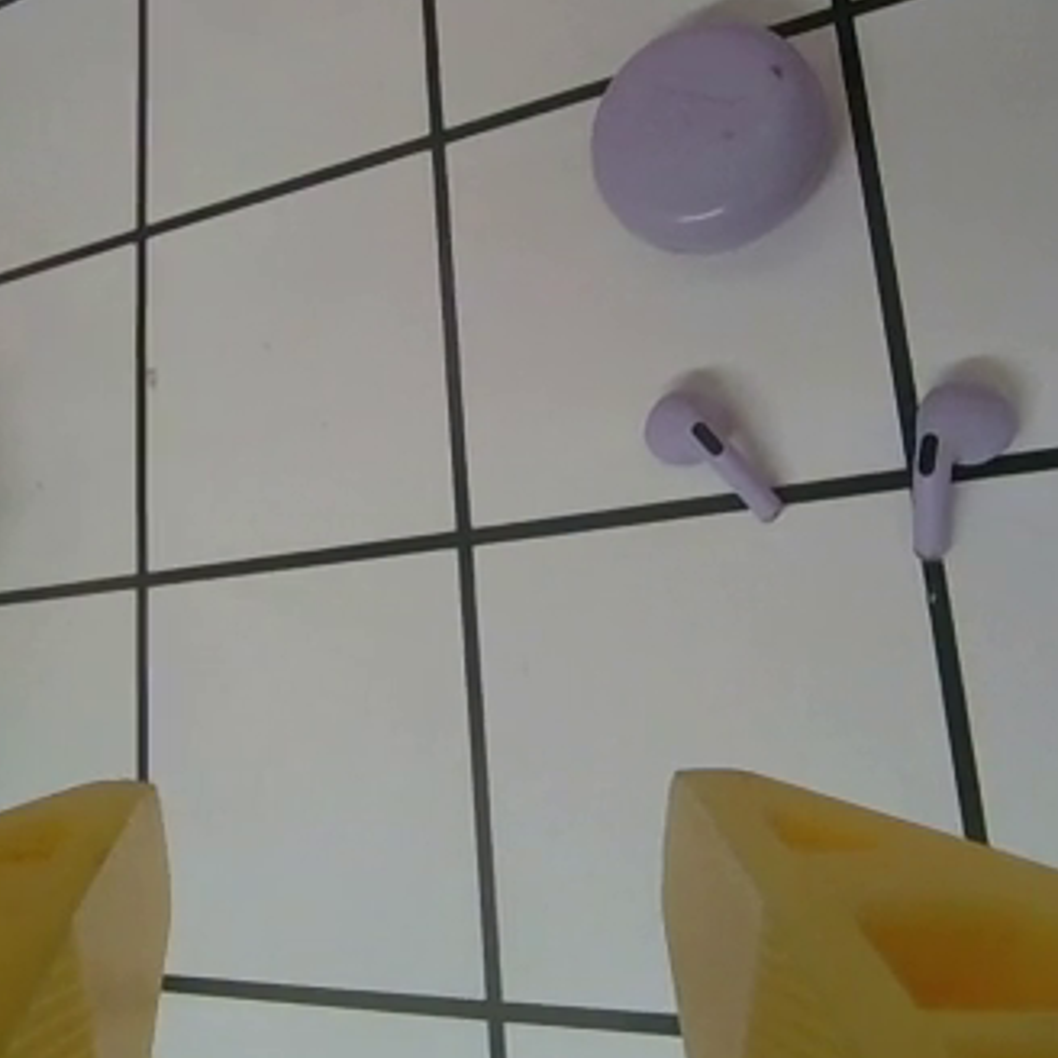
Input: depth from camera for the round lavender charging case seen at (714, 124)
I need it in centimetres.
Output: 25.7 centimetres
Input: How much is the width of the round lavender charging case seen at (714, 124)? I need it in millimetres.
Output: 48 millimetres
